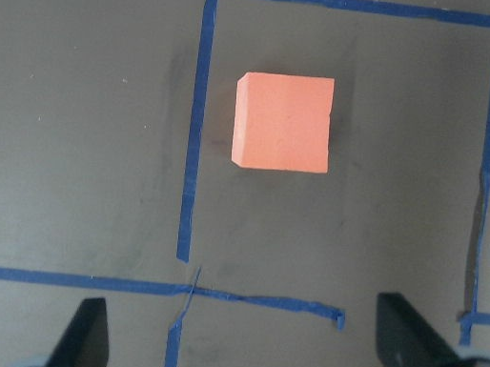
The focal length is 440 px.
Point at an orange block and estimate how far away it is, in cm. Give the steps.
Location: (283, 111)
Opposite edges: (279, 169), (286, 76)
Size in pixels = √((286 − 279)² + (169 − 76)²) = 93 px
Real size ≈ 6.1 cm
Depth = focal length × real size / size in pixels = 440 × 6.1 / 93 = 28.9 cm
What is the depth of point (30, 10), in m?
0.34
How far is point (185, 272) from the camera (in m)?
0.35
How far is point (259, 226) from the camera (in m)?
0.35
